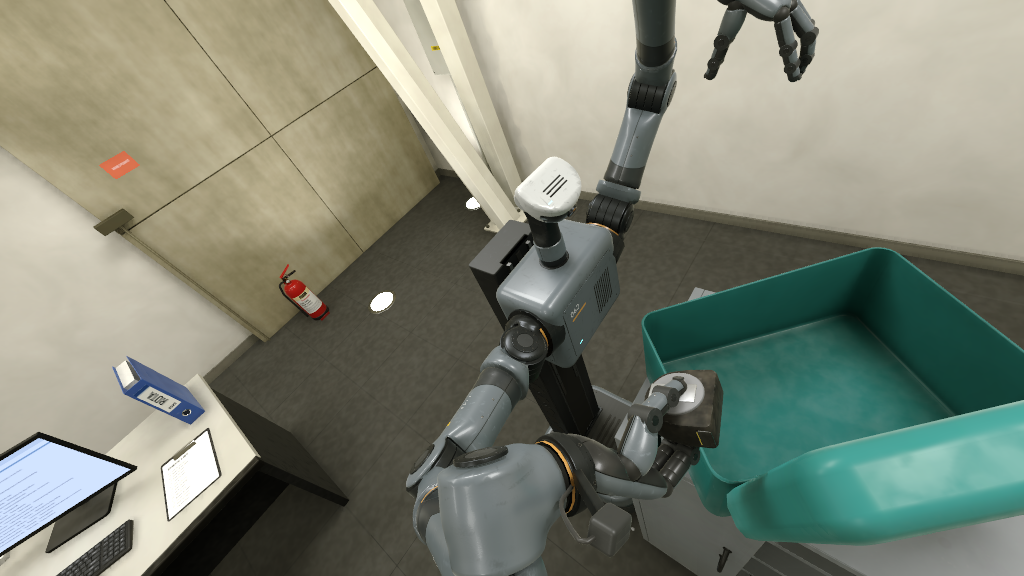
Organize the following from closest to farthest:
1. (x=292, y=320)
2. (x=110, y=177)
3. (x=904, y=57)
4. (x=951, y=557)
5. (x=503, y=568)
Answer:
(x=503, y=568) → (x=951, y=557) → (x=904, y=57) → (x=110, y=177) → (x=292, y=320)

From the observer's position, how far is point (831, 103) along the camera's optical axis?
71.52 inches

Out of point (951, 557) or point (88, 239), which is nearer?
point (951, 557)

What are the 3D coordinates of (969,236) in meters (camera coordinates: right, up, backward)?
(2.207, 0.248, -1.875)

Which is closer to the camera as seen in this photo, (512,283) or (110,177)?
(512,283)

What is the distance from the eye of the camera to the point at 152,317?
8.968 feet

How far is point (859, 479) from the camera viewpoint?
25.3cm

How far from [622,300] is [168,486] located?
7.899 feet

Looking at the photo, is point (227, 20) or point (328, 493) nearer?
point (328, 493)

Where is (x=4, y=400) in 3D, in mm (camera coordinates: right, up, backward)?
(-3020, -669, -2312)

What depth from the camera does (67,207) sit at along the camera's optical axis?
2287mm

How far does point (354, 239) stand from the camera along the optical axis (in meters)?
3.609

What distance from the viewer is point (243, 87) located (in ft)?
8.736

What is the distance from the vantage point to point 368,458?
225.4 centimetres

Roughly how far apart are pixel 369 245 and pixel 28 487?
260.0 centimetres

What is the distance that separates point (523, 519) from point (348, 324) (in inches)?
122.73

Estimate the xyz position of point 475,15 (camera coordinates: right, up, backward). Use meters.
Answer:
(-0.244, 1.820, -2.596)

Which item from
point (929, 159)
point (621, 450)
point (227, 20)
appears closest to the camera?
point (621, 450)

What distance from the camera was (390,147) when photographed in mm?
3624

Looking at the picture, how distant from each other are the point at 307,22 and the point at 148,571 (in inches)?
129.87

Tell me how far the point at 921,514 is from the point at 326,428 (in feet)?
9.099

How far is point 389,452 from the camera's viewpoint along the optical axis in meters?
2.239

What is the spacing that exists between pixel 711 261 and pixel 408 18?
2827mm
